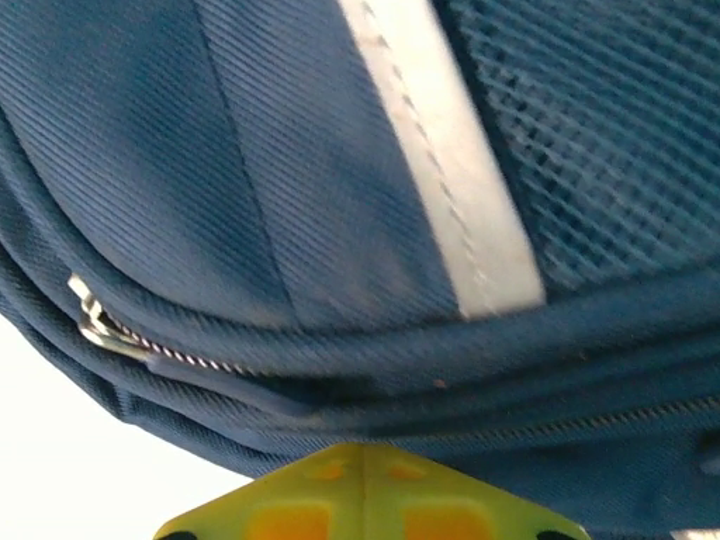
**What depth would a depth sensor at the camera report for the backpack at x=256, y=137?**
~2.8 inches

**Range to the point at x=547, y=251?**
~2.5 inches

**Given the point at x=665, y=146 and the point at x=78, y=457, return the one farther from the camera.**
the point at x=78, y=457

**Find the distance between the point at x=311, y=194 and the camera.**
~2.7 inches

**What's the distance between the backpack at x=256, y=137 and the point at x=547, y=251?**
~1.5 inches

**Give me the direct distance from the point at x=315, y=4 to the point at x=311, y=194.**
~0.9 inches

